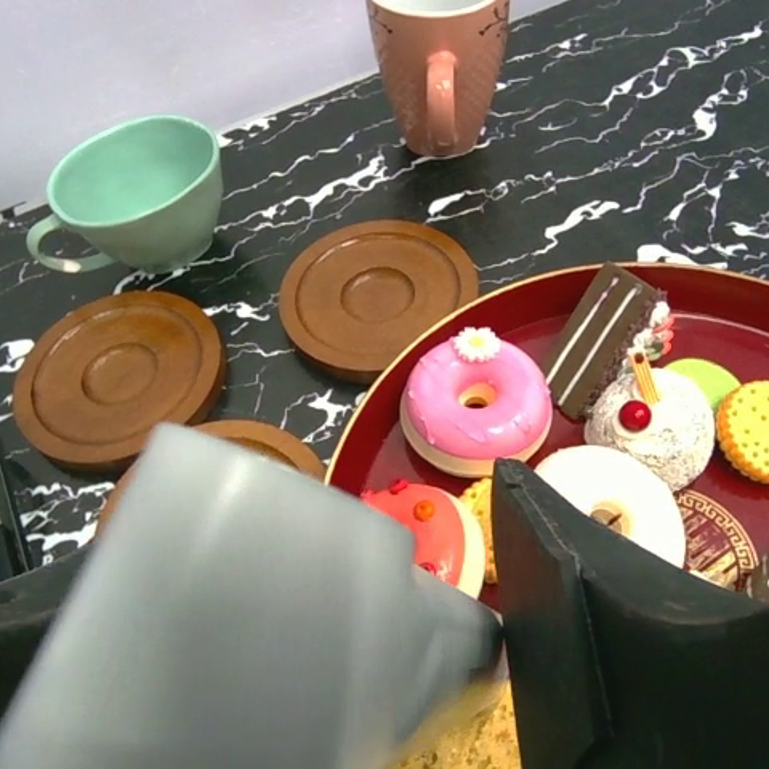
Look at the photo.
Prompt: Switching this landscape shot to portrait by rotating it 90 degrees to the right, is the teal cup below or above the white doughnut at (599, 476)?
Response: above

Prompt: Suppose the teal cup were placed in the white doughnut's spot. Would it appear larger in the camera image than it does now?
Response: yes

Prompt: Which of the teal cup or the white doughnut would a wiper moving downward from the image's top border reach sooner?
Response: the teal cup

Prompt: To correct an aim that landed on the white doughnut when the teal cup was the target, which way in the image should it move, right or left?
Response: left

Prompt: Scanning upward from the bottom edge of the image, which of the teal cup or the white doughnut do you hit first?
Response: the white doughnut

